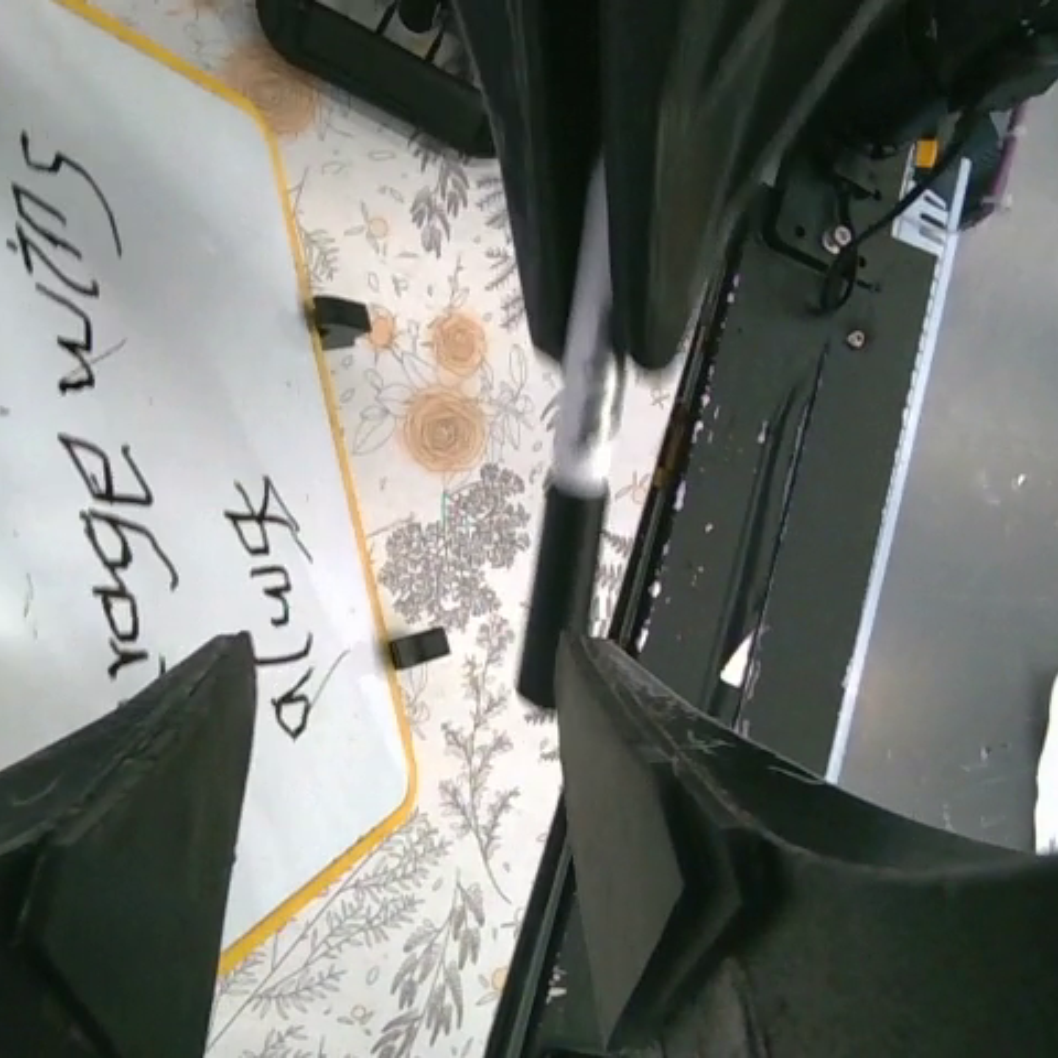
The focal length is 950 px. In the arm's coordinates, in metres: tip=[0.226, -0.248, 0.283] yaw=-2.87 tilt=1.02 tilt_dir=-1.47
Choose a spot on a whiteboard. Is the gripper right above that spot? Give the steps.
Whiteboard: at (98, 375)
Where the gripper would land: (245, 657)
Offset right in the image ≈ -0.058 m
Offset up in the image ≈ 0.080 m
Image right, in the arm's axes = (cos(yaw), sin(yaw)) = (cos(-2.87), sin(-2.87)) = (-0.963, -0.268)
Image up, in the arm's axes = (-sin(yaw), cos(yaw)) = (0.268, -0.963)
Move = offset right * image right + offset up * image up = -0.058 * (-0.963, -0.268) + 0.080 * (0.268, -0.963) = (0.077, -0.061) m
Target = tip + move = (0.226, -0.248) + (0.077, -0.061) = (0.303, -0.309) m
Distance to move = sqrt(0.077^2 + (-0.061)^2) = 0.098 m
Lined up (within 0.02 m)? 0.098 >= 0.02, so no
